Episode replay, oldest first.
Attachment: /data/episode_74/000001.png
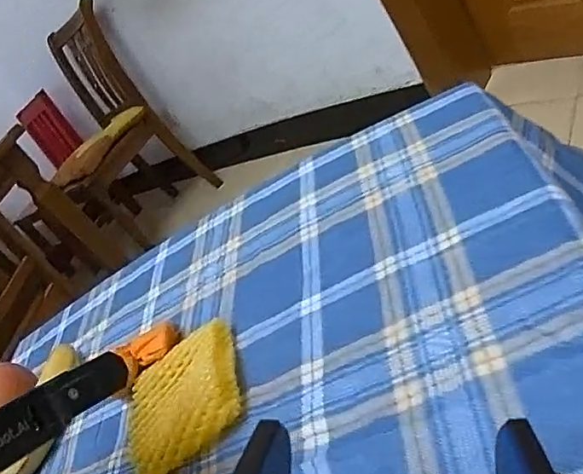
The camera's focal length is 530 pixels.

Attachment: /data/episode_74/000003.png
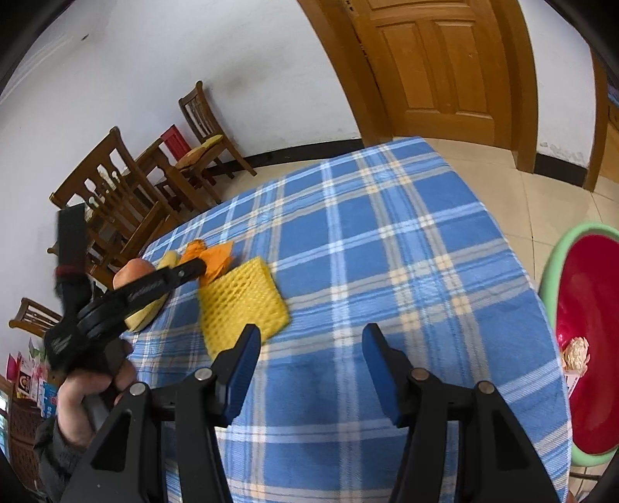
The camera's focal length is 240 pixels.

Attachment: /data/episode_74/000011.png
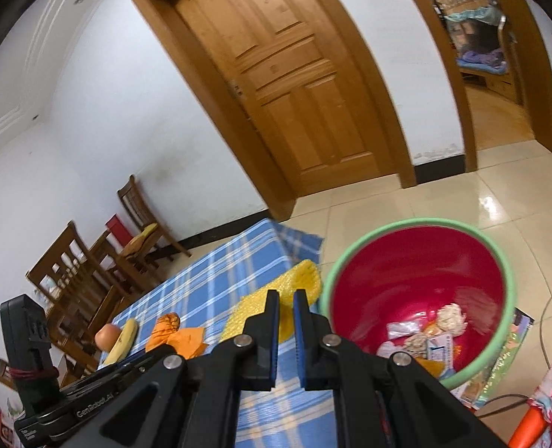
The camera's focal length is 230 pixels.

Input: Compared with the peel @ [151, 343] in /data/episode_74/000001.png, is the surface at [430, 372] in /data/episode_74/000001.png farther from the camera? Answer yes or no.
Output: No.
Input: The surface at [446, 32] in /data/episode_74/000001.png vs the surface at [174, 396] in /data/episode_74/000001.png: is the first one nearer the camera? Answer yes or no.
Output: No.
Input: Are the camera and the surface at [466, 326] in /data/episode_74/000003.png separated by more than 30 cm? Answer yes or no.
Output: No.
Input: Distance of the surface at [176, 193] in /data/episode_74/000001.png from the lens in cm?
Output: 226.1 cm.
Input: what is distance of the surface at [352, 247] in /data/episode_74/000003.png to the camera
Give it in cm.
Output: 20.2 cm from the camera.
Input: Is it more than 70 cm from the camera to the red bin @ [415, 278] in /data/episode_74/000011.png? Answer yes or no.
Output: No.
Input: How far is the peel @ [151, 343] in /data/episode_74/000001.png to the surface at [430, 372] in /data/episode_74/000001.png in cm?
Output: I'd say 19.1 cm.
